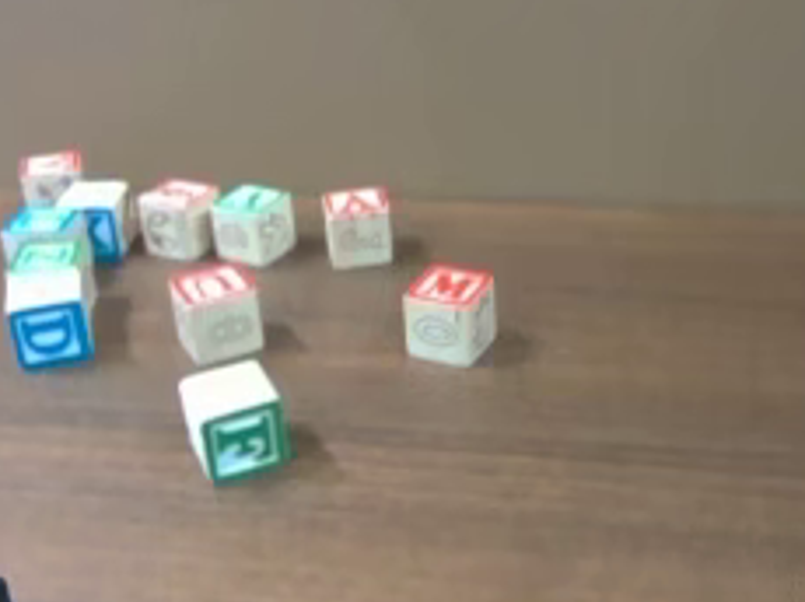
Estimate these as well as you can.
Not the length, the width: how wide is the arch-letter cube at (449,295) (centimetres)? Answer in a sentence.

The arch-letter cube at (449,295) has a width of 3.7 centimetres.

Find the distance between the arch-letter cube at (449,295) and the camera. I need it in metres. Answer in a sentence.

The depth of the arch-letter cube at (449,295) is 0.482 metres.

